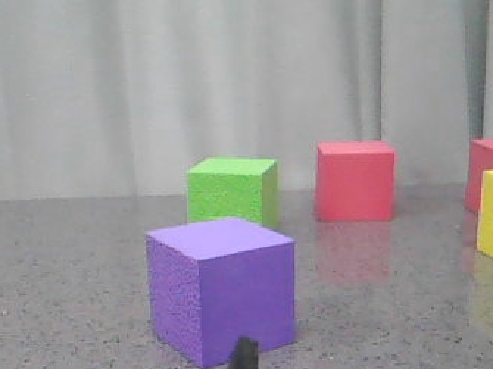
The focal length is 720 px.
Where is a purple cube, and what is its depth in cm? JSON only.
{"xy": [221, 274], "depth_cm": 35.9}
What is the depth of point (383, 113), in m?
0.739
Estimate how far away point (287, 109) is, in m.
0.738
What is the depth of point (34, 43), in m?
0.697
